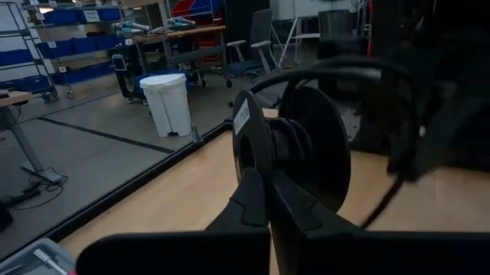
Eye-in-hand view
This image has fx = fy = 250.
### Check whether the width of the white trash bin at 164,88 is under 0.6 m. Return a boolean.
true

### So how long's the white trash bin at 164,88?
0.62 m

### Tell me which of the white trash bin at 164,88 and the small black spool at 296,142 is more distant from the lens.
the white trash bin

### Next, the distance between the small black spool at 296,142 and the white trash bin at 164,88.
2.45 m

